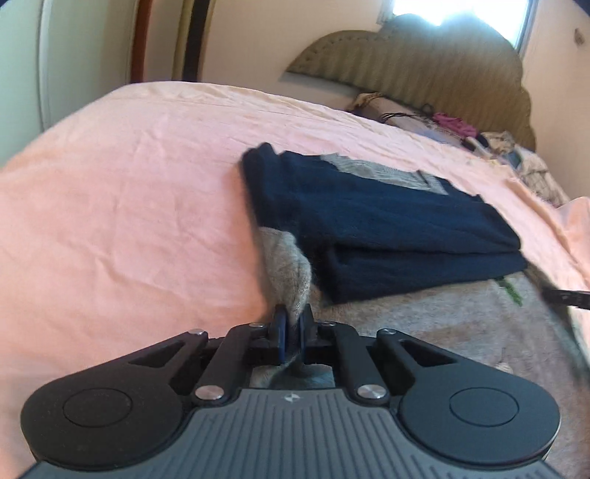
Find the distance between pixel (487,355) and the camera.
Its depth is about 15.9 centimetres.

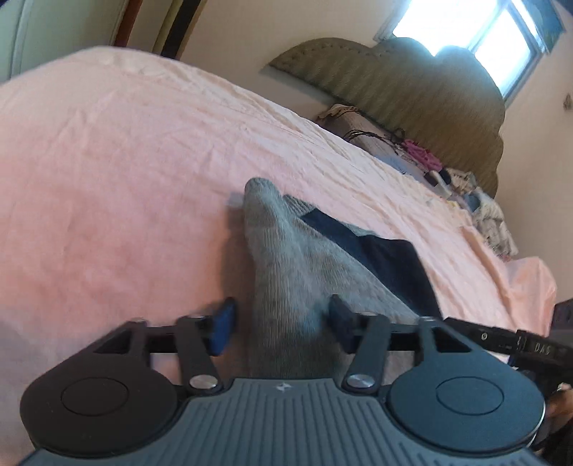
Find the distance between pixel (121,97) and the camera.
Its depth is about 24.8 centimetres.

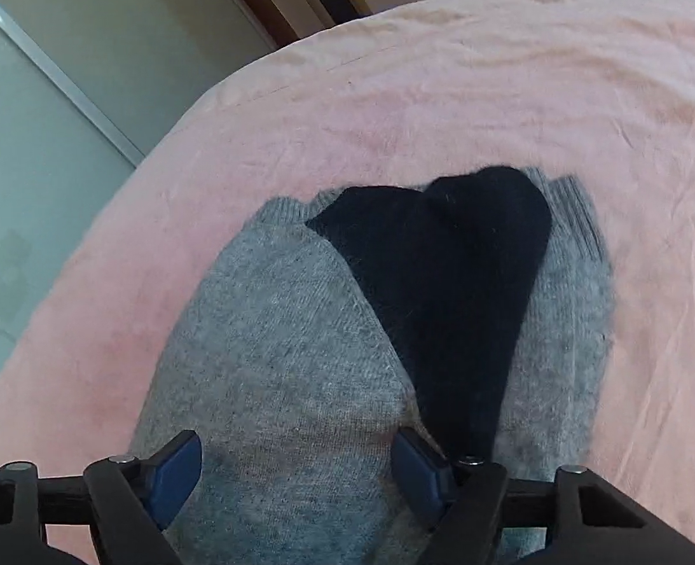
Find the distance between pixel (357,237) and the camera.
Its depth is about 20.9 centimetres.

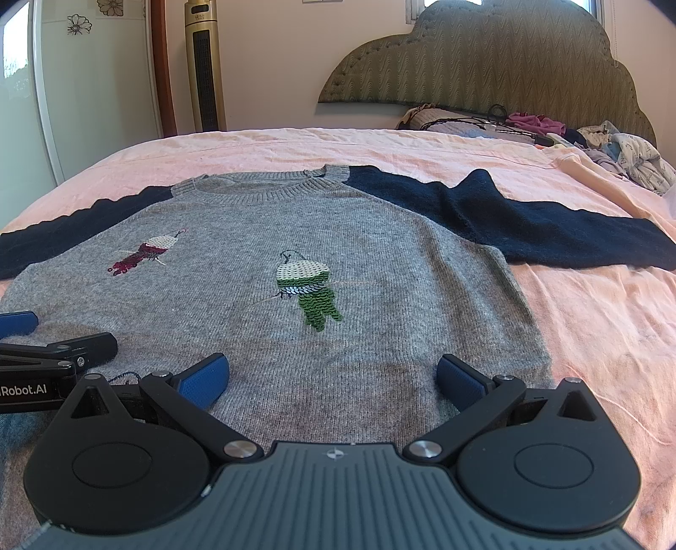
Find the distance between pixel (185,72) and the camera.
Its depth is about 107.4 centimetres.

